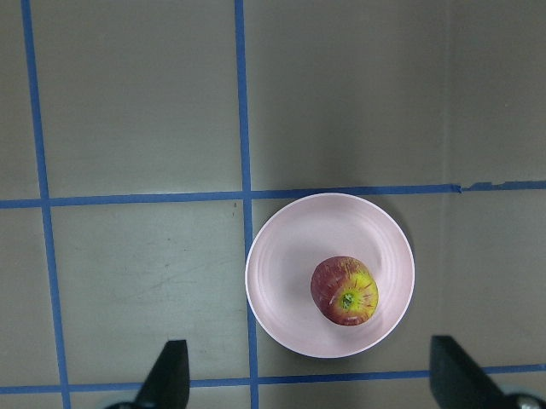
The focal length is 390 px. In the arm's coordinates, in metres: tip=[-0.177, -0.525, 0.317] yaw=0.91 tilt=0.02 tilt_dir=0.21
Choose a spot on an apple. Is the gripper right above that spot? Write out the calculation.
Apple: at (345, 291)
Going straight down, the gripper lands at: (281, 223)
Gap right in the picture ≈ 0.063 m
Gap up in the picture ≈ -0.064 m
Picture right, in the arm's axes = (cos(yaw), sin(yaw)) = (cos(0.91), sin(0.91)) = (0.614, 0.790)
Picture up, in the arm's axes = (-sin(yaw), cos(yaw)) = (-0.790, 0.614)
Move = gap right × picture right + gap up × picture up = 0.063 × (0.614, 0.790) + (-0.064) × (-0.790, 0.614) = (0.089, 0.010) m
Target = tip + move = (-0.177, -0.525) + (0.089, 0.010) = (-0.088, -0.515) m
Length of the move = √(0.089² + 0.010²) = 0.090 m
Lined up (within 0.02 m)? 0.090 ≥ 0.02, so no
